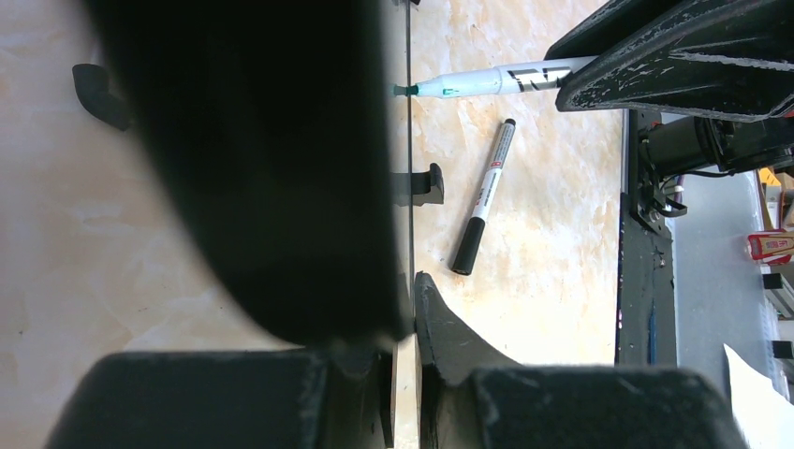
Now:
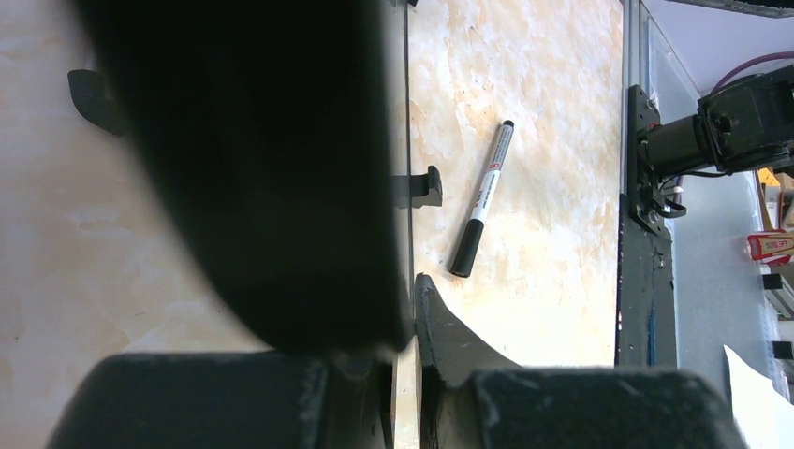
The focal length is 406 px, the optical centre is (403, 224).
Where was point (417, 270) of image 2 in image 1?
[417, 268]
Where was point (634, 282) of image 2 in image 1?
[634, 280]
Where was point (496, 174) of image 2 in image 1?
[498, 172]
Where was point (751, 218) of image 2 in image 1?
[752, 218]
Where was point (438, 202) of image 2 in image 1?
[440, 200]
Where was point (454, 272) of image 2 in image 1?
[455, 270]
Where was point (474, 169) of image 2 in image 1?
[475, 167]
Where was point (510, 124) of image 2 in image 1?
[512, 123]
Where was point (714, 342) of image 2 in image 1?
[714, 341]
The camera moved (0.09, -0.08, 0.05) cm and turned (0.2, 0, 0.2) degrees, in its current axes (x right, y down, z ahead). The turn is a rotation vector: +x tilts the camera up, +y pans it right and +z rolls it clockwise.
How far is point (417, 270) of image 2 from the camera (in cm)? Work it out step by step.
In image 1: (417, 268)
Lens distortion: small
With the camera's turn undone = (417, 268) rotated by (-0.2, 0, -0.2) degrees = (417, 269)
Disparity in y = 269 - 270 = -1 px, too small to triangulate
Depth by eye ≈ 24.1 cm
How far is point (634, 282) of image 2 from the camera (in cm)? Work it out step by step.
In image 1: (634, 280)
Lens distortion: small
With the camera's turn undone = (634, 280) rotated by (-0.2, 0, -0.2) degrees = (634, 281)
Disparity in y = 281 - 282 = -1 px, too small to triangulate
Depth by eye ≈ 41.3 cm
